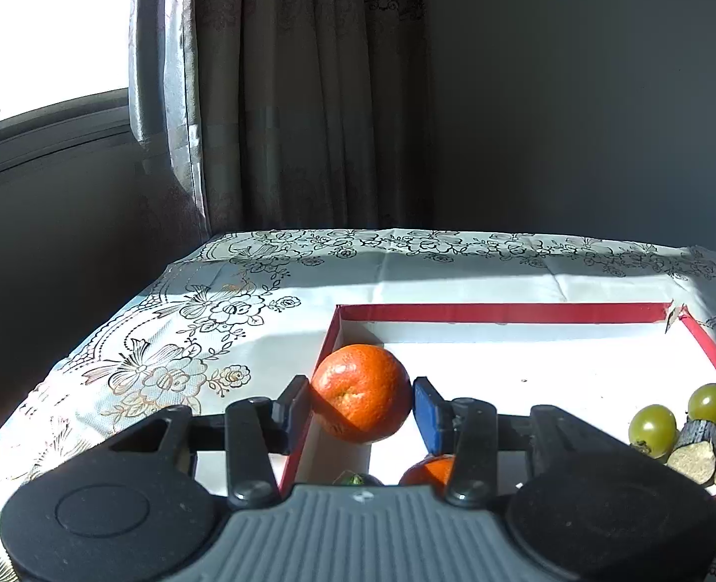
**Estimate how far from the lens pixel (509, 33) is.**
91.3cm

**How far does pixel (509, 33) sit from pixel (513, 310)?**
111.7cm

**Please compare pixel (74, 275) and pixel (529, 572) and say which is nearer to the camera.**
Pixel (529, 572)

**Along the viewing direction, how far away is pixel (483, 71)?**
100.4cm

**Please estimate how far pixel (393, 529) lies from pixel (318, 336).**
26.8cm

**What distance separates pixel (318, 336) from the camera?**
31.6cm

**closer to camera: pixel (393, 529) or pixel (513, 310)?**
Pixel (393, 529)

